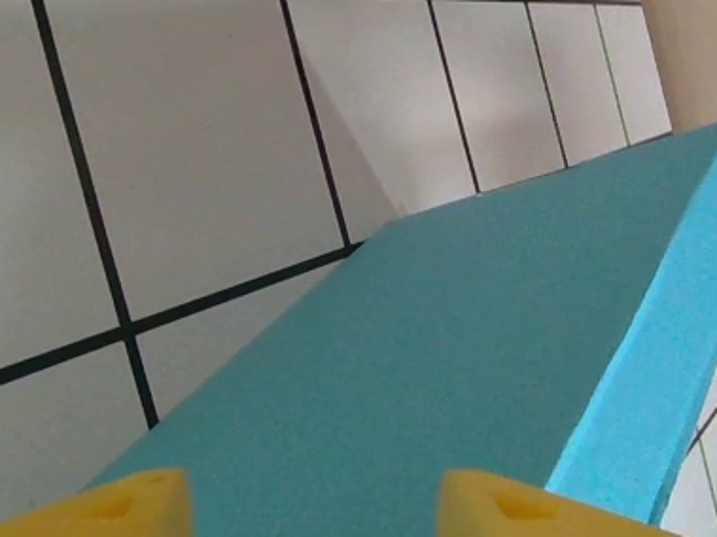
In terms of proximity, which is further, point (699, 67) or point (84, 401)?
point (699, 67)

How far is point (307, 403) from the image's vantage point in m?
0.175

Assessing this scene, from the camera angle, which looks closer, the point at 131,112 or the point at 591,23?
the point at 131,112

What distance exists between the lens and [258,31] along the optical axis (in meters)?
0.260

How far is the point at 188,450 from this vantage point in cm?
18.1

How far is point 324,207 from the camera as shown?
27.5 centimetres

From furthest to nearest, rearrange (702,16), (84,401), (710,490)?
(702,16) > (710,490) > (84,401)

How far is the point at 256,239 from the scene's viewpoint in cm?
24.8

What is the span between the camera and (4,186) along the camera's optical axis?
184 mm

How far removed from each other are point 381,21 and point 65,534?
28.0 centimetres

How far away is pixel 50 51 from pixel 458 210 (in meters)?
0.140

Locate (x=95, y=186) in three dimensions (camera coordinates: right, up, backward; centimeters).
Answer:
(-7.4, 2.3, -20.4)

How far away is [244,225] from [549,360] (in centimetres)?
12.9

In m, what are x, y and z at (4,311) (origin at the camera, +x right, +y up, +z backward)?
(-0.089, -0.011, -0.181)

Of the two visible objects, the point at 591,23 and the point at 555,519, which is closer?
the point at 555,519

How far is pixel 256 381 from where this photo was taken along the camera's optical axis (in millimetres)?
202

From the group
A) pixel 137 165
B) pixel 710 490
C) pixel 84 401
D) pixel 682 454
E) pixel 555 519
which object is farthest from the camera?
pixel 710 490

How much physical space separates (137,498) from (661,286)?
0.373 ft

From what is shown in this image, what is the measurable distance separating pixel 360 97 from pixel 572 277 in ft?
0.507

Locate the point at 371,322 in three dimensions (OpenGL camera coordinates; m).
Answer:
(0.003, -0.014, -0.203)

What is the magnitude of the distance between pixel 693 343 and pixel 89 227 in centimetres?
15.0

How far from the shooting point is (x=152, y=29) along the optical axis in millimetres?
225

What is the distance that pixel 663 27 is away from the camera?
1.940ft
